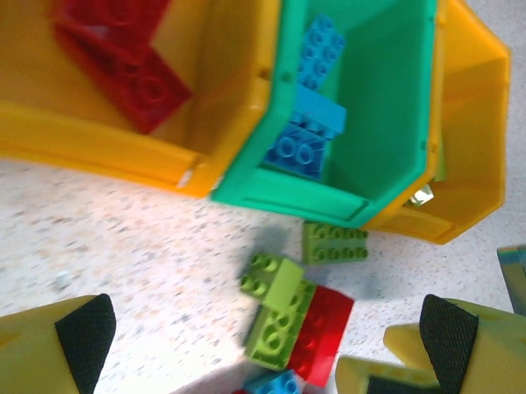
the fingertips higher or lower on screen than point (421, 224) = lower
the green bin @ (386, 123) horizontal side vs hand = right
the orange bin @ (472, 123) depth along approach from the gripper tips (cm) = 23.1
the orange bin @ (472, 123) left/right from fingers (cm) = 19.1 to the right
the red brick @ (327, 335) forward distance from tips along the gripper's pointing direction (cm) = 8.5
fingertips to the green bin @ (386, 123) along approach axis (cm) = 16.2
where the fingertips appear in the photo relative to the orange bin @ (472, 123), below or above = below
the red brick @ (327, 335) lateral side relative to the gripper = right
